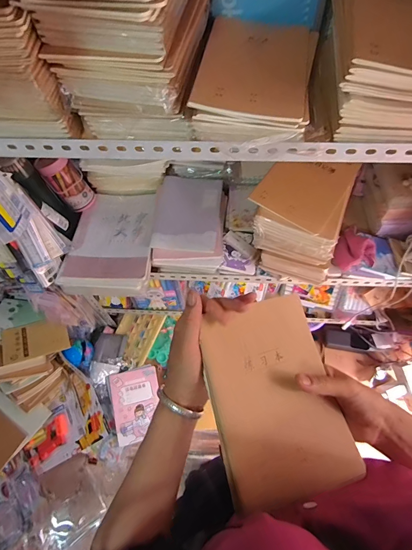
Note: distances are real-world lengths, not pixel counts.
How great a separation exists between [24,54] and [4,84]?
4.9cm

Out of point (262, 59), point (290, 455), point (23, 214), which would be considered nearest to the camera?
point (290, 455)

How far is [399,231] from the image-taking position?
76.3cm

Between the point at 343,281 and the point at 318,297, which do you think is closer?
the point at 343,281

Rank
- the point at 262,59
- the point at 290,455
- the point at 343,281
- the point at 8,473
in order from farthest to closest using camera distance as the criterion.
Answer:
the point at 8,473
the point at 343,281
the point at 262,59
the point at 290,455

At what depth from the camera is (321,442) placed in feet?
1.15

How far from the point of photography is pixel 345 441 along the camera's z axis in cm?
35.6

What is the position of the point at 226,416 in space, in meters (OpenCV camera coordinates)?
(0.021, 0.146, 0.333)

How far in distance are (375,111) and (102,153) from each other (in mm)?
348

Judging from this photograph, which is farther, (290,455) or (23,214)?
(23,214)

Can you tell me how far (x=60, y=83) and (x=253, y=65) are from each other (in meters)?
0.25

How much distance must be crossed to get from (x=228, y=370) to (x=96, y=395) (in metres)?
0.79

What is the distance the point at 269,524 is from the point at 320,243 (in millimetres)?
439

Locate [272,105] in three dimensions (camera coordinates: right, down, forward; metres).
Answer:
(0.084, -0.212, 0.404)

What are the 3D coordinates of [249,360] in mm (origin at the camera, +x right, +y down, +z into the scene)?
(48, 95, 357)

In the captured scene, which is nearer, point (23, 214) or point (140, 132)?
point (140, 132)

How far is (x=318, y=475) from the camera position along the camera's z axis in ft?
1.12

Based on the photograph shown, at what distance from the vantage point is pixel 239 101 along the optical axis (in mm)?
406

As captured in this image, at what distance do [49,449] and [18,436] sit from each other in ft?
0.42

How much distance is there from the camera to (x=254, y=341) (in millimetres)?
365

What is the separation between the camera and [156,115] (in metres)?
0.42

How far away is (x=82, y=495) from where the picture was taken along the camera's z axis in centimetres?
123.1

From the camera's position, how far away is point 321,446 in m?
0.35
